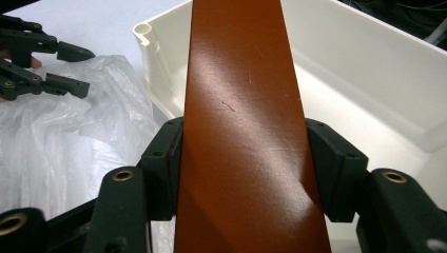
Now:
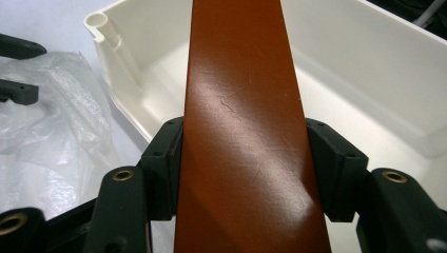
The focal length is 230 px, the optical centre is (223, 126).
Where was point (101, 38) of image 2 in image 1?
[147, 43]
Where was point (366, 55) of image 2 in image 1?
[369, 61]
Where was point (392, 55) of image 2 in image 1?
[392, 60]
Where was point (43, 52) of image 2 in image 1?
[92, 56]
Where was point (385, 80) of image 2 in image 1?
[386, 83]
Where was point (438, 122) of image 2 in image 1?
[435, 120]
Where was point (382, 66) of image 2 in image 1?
[383, 71]
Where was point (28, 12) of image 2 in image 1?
[77, 25]
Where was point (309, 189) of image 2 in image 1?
on the gripper
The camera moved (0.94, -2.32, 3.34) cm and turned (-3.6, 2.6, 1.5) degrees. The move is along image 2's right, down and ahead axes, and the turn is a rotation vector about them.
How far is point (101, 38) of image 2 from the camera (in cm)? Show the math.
Same point in image 1: (147, 43)
Lens distortion: small
Corrected for the turn = (147, 43) rotated by (3.6, -2.6, -1.5) degrees = (131, 27)
Disparity in x = 131 − 101 = 30 px
Pixels from centre = 131 − 223 = -92 px
Depth = (focal length × move right − pixels from centre × move ahead) / disparity = (230 × 0.94 − (-92) × 3.34) / 30 = (216.2 − (-307.28)) / 30 = 523.48 / 30 = 17.4 cm
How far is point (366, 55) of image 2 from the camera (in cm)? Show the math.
Same point in image 1: (369, 61)
Lens distortion: small
Corrected for the turn = (369, 61) rotated by (3.6, -2.6, -1.5) degrees = (356, 43)
Disparity in y = 43 − 55 = -12 px
Pixels from centre = 43 − 126 = -83 px
Depth = (focal length × move down − pixels from centre × move ahead) / disparity = (230 × (-2.32) − (-83) × 3.34) / (-12) = (-533.6 − (-277.22)) / (-12) = -256.38 / (-12) = 21.4 cm
